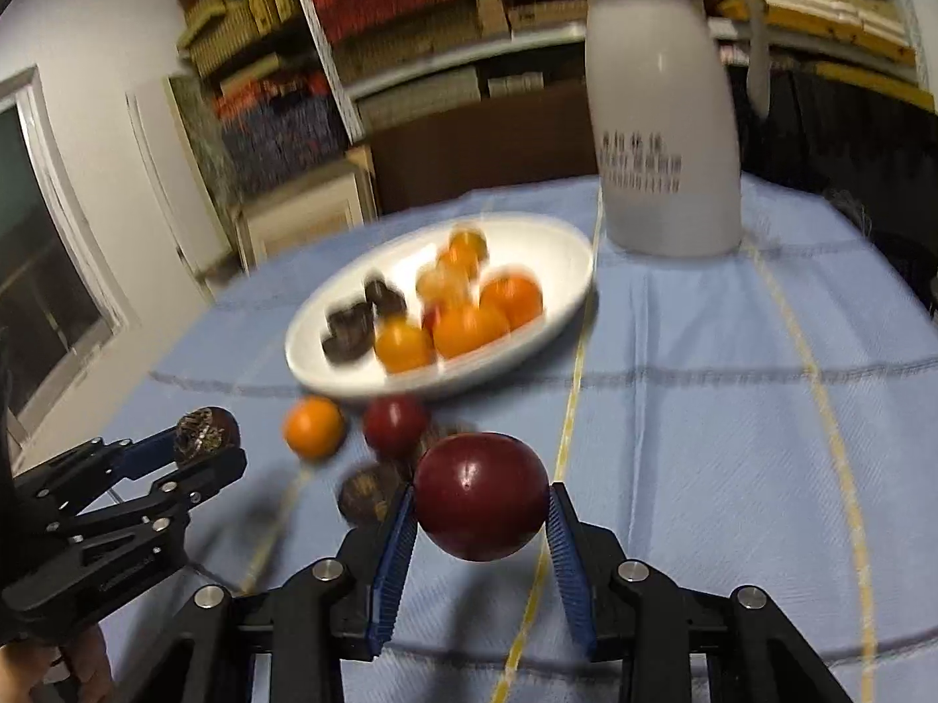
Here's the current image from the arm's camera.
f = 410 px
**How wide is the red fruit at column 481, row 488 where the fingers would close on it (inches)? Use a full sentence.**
The real-world width of the red fruit at column 481, row 488 is close to 1.5 inches.

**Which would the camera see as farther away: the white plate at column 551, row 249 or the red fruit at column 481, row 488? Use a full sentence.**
Between the white plate at column 551, row 249 and the red fruit at column 481, row 488, the greater distance from the camera belongs to the white plate.

